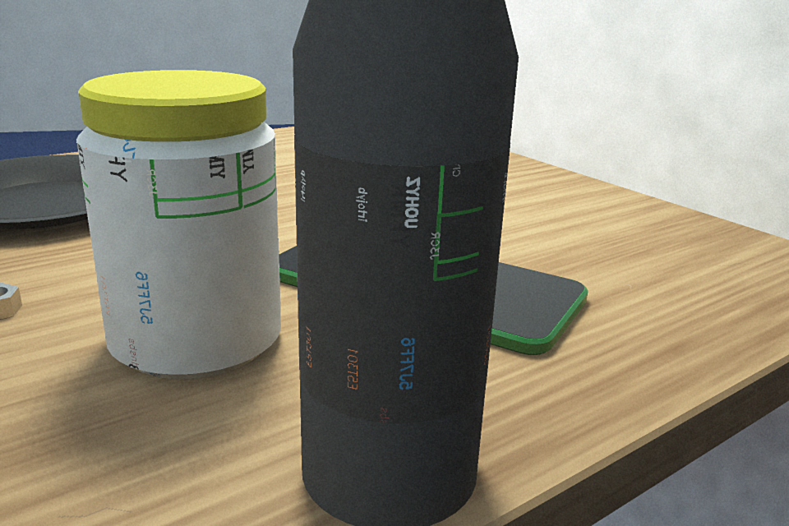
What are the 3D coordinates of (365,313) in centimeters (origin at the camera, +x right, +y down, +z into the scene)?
(-0.8, 1.3, 18.9)

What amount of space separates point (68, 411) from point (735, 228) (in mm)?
419

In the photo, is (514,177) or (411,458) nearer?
(411,458)

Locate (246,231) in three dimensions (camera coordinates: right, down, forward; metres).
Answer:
(-0.057, -0.012, 0.274)

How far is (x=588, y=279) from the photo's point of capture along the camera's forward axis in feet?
1.297

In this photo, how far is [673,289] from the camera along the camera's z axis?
0.387m

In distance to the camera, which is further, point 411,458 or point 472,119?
point 411,458

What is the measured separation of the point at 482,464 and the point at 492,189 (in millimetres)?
109

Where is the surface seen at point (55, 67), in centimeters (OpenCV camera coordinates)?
(-159.9, -92.1, 336.1)

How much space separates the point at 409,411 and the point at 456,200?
0.205 ft

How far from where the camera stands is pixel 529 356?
317mm

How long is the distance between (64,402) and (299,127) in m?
0.161

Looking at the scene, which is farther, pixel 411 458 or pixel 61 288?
pixel 61 288

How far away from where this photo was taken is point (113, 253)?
0.877ft

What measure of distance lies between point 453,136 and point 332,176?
0.032 meters

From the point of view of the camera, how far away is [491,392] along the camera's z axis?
0.289 meters

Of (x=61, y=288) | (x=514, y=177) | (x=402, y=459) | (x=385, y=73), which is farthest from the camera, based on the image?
(x=514, y=177)

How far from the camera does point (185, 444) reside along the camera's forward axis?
0.829 ft

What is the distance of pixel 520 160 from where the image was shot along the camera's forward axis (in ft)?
2.048

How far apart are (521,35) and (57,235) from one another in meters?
0.404

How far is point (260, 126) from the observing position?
0.280m

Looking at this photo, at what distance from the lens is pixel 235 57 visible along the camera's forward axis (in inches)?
140.50

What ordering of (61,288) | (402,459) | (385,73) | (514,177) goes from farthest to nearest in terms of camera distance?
(514,177)
(61,288)
(402,459)
(385,73)
